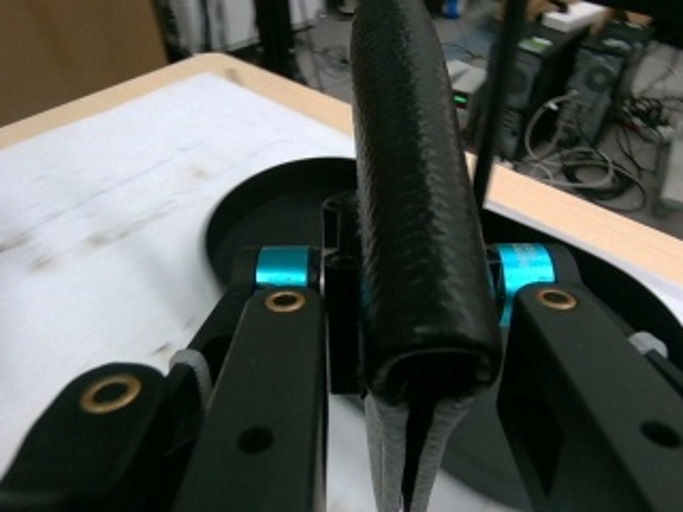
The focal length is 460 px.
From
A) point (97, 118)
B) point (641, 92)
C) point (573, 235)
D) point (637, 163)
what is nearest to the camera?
point (573, 235)

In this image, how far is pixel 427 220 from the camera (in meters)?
0.077

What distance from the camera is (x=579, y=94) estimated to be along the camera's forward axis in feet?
4.765

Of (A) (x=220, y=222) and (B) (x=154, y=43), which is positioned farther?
(B) (x=154, y=43)

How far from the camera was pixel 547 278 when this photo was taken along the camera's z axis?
8.8 centimetres

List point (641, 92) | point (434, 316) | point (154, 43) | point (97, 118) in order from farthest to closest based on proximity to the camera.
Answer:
point (641, 92) → point (154, 43) → point (97, 118) → point (434, 316)

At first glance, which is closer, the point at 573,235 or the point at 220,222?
the point at 220,222

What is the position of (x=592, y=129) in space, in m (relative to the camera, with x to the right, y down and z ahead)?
(0.828, -0.419, 1.499)

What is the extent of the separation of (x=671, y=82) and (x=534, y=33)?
89.4 centimetres

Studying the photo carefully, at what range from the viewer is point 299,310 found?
7.6 cm

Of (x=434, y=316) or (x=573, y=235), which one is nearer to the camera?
(x=434, y=316)

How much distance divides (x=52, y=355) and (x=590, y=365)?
0.291 m

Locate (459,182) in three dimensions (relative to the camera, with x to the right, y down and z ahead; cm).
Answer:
(2.2, -1.3, 8.4)

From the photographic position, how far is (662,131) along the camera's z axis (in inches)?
63.61

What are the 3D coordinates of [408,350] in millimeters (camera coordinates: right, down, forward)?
(10, 14, 66)

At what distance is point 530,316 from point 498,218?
23.4 cm

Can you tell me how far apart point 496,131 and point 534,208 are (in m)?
0.143

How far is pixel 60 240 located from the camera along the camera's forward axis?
339 millimetres

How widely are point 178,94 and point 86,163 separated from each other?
140 millimetres

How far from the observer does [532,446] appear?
0.072 metres

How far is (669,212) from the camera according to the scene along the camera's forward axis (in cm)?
134.9

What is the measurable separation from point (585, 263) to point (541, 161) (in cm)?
141.0

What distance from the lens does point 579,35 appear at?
137.3 centimetres
